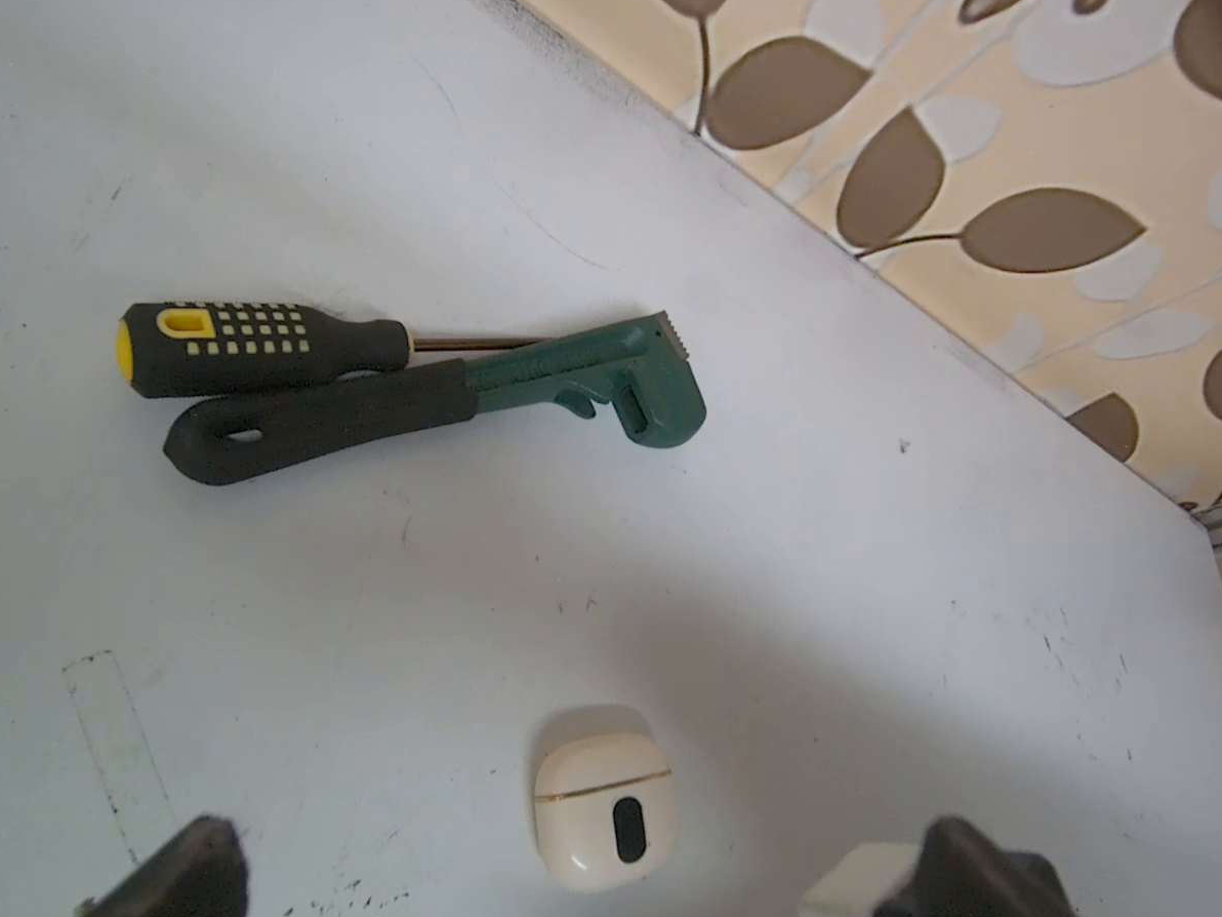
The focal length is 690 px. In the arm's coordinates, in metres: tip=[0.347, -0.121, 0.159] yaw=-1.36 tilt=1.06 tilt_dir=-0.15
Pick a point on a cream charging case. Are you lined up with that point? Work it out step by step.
Cream charging case: pixel (608, 816)
Where the gripper would land if lowered vertically: (310, 863)
Offset right in the image ≈ 0.089 m
Offset up in the image ≈ 0.013 m
Image right, in the arm's axes = (cos(yaw), sin(yaw)) = (cos(-1.36), sin(-1.36)) = (0.209, -0.978)
Image up, in the arm's axes = (-sin(yaw), cos(yaw)) = (0.978, 0.209)
Move = offset right × image right + offset up × image up = 0.089 × (0.209, -0.978) + 0.013 × (0.978, 0.209) = (0.031, -0.084) m
Target = tip + move = (0.347, -0.121) + (0.031, -0.084) = (0.378, -0.205) m
Length of the move = √(0.031² + (-0.084)²) = 0.090 m
Lined up (within 0.02 m)? 0.090 ≥ 0.02, so no
